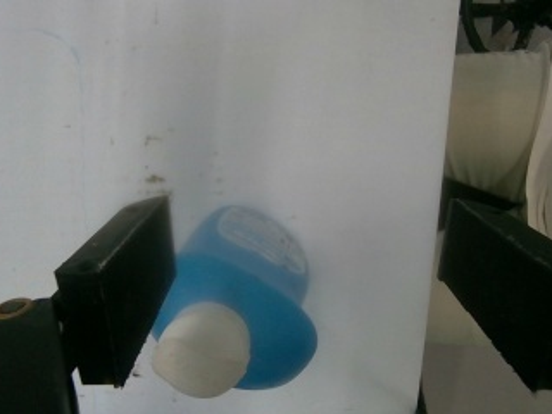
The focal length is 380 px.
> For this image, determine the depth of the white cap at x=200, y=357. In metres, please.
I'd say 0.127 m.
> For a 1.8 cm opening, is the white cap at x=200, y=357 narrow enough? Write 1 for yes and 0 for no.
0
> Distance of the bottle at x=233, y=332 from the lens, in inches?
It's roughly 5.3 in from the lens.
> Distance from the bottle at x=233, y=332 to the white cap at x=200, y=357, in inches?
Estimated: 0.6 in.
